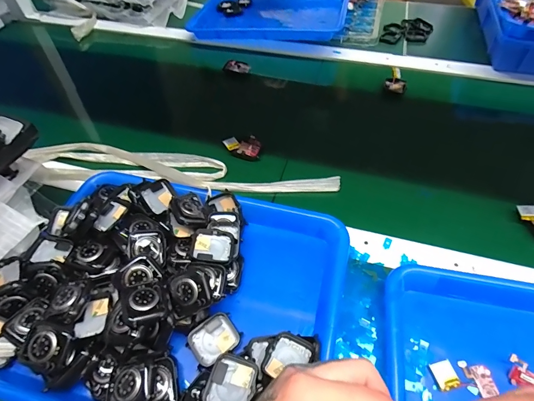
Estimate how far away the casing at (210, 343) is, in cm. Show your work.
Opposite edges: (193, 354), (233, 323)
Real span ≈ 4.8 cm
Apparent span = √((233 - 193)² + (354 - 323)²) = 51 px
Focal length ≈ 320 px
Distance = focal length × real span / apparent span = 320 × 4.8 / 51 = 30.1 cm
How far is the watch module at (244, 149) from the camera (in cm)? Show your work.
Opposite edges: (224, 146), (260, 142)
Real span ≈ 5.4 cm
Apparent span = √((260 - 224)² + (146 - 142)²) = 36 px
Distance = focal length × real span / apparent span = 320 × 5.4 / 36 = 48.0 cm
